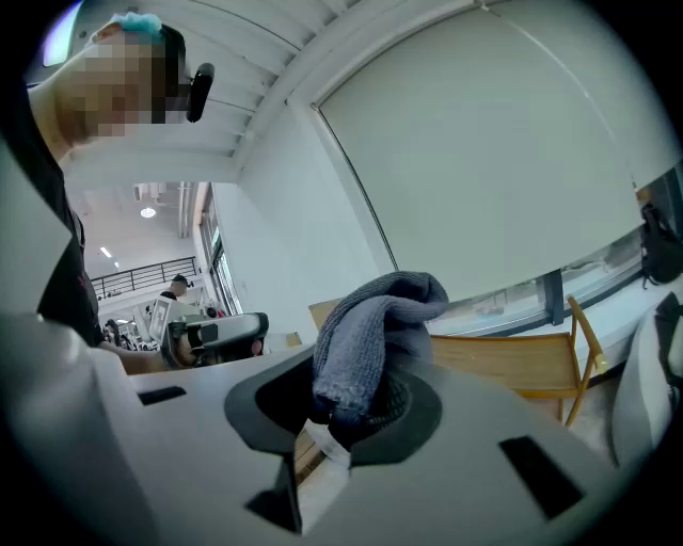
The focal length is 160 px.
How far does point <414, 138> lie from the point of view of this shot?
Looks like 767 mm.
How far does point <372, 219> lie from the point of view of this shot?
Looks like 1035 mm.
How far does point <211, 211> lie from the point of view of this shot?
Looks like 3963 mm.
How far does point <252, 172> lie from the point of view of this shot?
Looks like 1496 mm.
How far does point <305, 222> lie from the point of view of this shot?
Looks like 1138 mm.
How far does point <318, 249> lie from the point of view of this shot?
Looks like 1113 mm.
